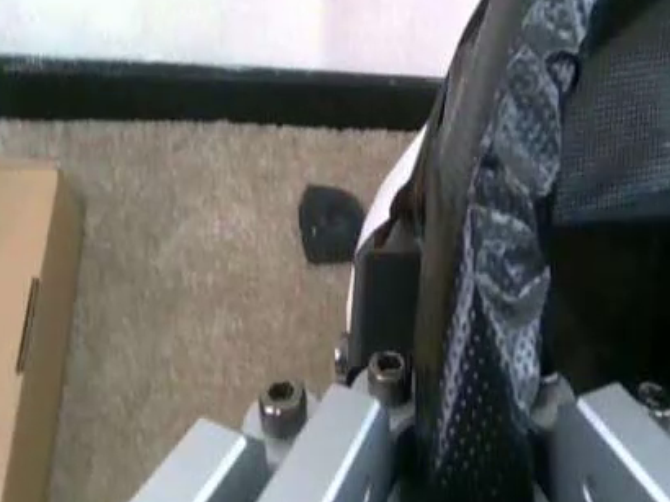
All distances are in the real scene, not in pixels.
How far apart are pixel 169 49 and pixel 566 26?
16.93 inches

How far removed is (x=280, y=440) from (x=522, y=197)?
51 millimetres

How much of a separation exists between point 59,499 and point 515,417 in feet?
1.239

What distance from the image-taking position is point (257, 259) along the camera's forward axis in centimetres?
46.4

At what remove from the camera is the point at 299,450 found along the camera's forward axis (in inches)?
3.06

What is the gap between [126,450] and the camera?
0.392 meters

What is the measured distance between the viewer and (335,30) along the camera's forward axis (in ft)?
1.492

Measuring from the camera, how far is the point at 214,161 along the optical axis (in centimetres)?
49.6

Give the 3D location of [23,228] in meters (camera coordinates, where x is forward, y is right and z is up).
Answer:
(0.385, -0.214, 0.012)

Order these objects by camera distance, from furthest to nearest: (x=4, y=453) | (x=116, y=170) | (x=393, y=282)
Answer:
(x=116, y=170) > (x=4, y=453) > (x=393, y=282)

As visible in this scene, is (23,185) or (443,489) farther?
(23,185)

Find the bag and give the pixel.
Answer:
(492, 285)

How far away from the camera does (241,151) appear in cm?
50.3

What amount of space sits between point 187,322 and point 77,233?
0.333 ft

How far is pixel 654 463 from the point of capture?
0.068m

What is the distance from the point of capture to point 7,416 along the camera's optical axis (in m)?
0.337

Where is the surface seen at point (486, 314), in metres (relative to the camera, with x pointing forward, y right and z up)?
(0.078, 0.023, -0.007)
